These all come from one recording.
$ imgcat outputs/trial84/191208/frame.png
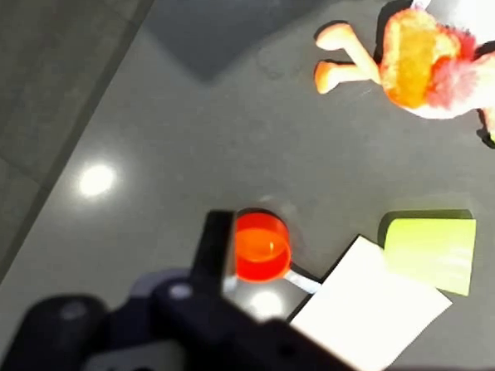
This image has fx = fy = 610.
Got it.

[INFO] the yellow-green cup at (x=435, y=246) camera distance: 23.3 inches
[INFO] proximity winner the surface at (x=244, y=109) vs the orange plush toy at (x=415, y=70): the orange plush toy at (x=415, y=70)
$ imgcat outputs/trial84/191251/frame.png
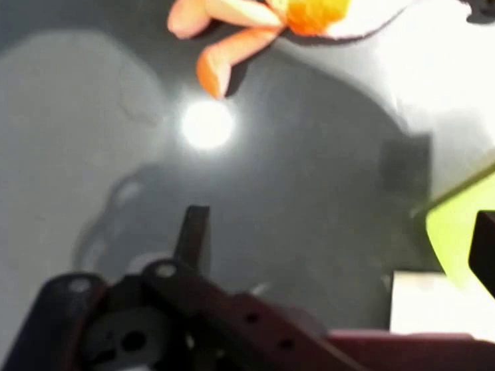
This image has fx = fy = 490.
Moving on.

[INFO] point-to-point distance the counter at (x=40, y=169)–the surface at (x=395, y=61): 10.9 inches
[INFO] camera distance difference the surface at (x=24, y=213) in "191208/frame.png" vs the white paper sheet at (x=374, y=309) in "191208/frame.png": 48.7 inches
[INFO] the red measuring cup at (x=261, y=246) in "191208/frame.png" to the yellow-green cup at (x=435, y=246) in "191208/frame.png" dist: 7.7 inches
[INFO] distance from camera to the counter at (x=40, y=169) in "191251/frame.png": 15.2 inches
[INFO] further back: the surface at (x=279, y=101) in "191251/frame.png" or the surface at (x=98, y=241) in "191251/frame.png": the surface at (x=98, y=241) in "191251/frame.png"
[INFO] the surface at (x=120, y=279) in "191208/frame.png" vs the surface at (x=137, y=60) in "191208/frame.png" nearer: the surface at (x=137, y=60) in "191208/frame.png"
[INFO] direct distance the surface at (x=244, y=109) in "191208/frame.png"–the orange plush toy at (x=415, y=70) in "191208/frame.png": 8.0 inches
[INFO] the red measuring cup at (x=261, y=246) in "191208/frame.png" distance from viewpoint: 27.0 inches
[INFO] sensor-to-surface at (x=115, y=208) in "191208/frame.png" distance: 29.3 inches
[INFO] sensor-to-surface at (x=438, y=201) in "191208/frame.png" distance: 24.8 inches
